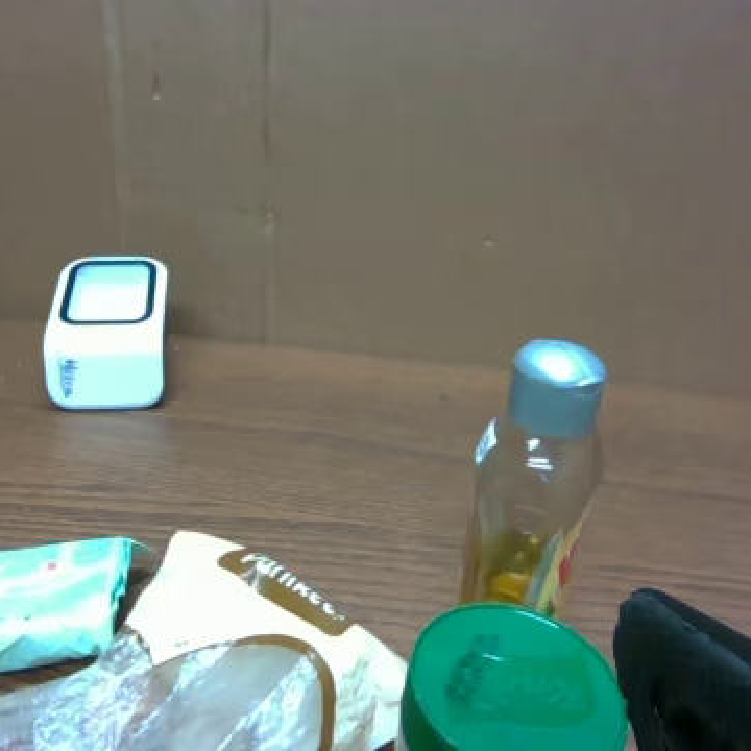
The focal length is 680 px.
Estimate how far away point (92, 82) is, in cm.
59.0
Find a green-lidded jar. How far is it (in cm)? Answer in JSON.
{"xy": [510, 685], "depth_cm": 20.5}
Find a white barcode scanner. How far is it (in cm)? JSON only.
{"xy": [105, 320], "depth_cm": 52.1}
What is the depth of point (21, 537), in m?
0.388
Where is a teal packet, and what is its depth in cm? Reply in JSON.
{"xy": [32, 597], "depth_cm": 31.2}
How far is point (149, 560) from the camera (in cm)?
37.3
